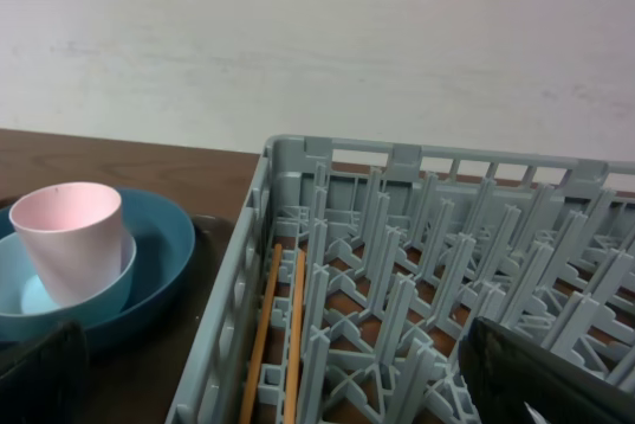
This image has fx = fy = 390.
Q: Which direction should the gripper move sideways to give the light-blue bowl @ (2, 297) a wide berth?
A: right
Q: Compared with the light-blue bowl @ (2, 297), is the pink cup @ (65, 218) down or up in the picture?
A: up
Q: If the goal is clearance from the pink cup @ (65, 218), is the correct sideways move for the gripper right or left?
A: right
Q: Would going 50 centimetres forward take the gripper's fingertips beyond the pink cup @ (65, 218)? Answer yes or no.
A: yes
